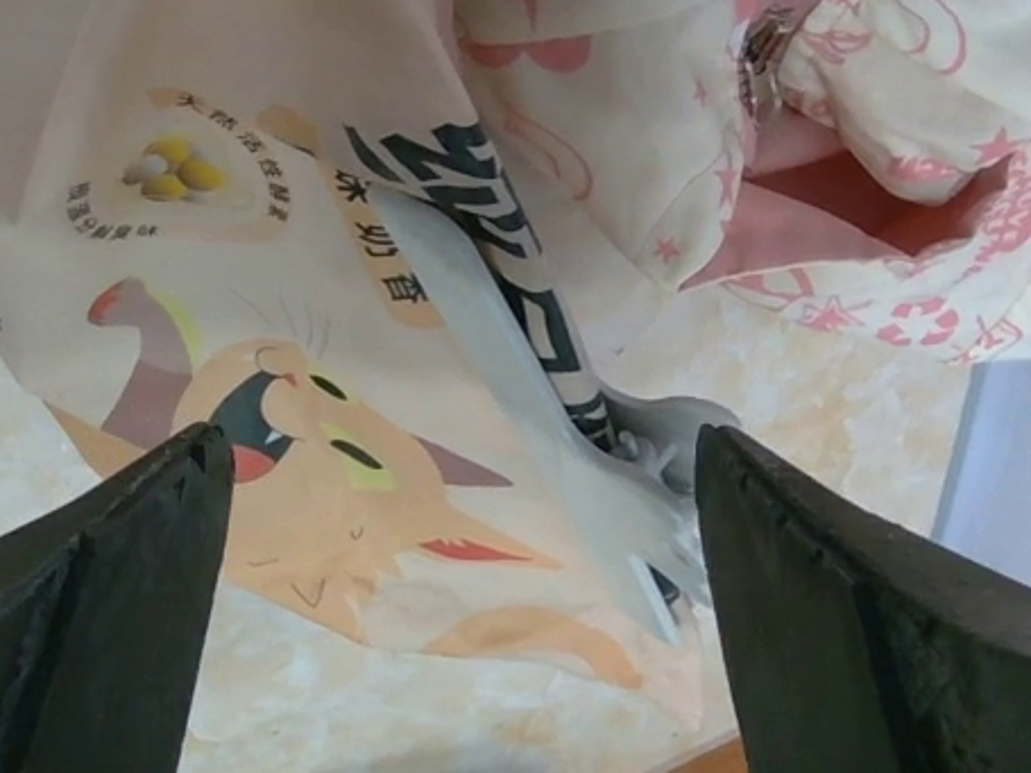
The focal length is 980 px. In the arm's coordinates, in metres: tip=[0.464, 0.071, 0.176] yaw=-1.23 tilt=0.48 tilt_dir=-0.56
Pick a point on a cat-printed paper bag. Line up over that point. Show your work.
Cat-printed paper bag: at (125, 39)
Where the gripper would land: (398, 342)
Gap right in the picture ≈ -0.034 m
Gap up in the picture ≈ 0.053 m
Picture right, in the arm's axes = (cos(yaw), sin(yaw)) = (cos(-1.23), sin(-1.23)) = (0.334, -0.942)
Picture up, in the arm's axes = (-sin(yaw), cos(yaw)) = (0.942, 0.334)
Move = gap right × picture right + gap up × picture up = -0.034 × (0.334, -0.942) + 0.053 × (0.942, 0.334) = (0.039, 0.050) m
Goal = tip + move = (0.464, 0.071) + (0.039, 0.050) = (0.503, 0.121) m
Distance to move = √(0.039² + 0.050²) = 0.063 m
Lined up before the move (within 0.02 m)? 0.063 ≥ 0.02, so no
